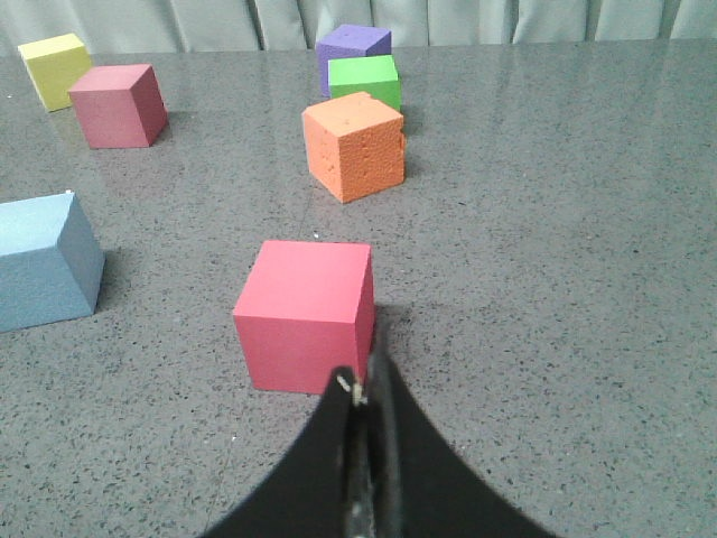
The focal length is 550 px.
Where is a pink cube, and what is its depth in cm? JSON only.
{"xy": [305, 314], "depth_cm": 26.9}
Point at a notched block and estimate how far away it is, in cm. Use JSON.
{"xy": [354, 139], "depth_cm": 41.7}
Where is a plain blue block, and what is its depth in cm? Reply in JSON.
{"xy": [50, 254], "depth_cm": 33.1}
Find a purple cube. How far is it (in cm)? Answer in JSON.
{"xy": [350, 42], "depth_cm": 57.0}
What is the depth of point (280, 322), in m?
0.270
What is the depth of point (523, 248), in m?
0.390
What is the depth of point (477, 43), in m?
0.708
